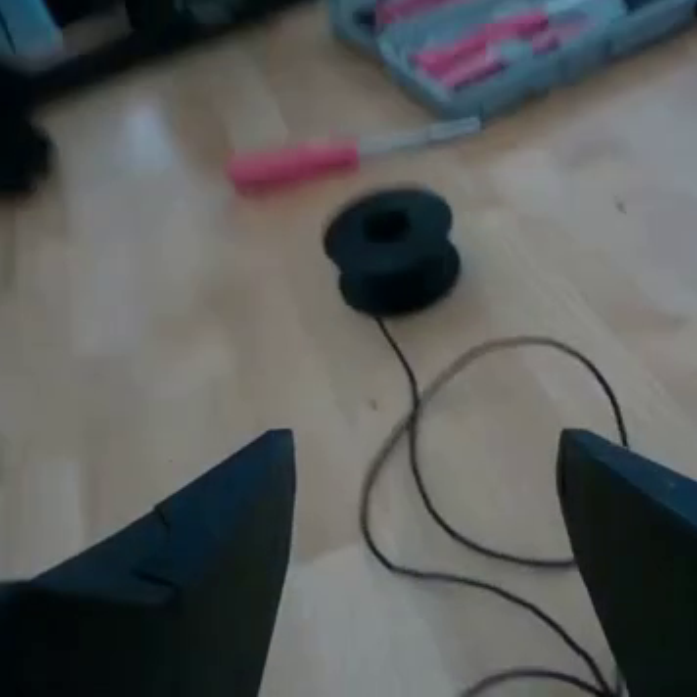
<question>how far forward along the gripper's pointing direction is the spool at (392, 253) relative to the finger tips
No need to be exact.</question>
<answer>Around 21 centimeters forward.</answer>
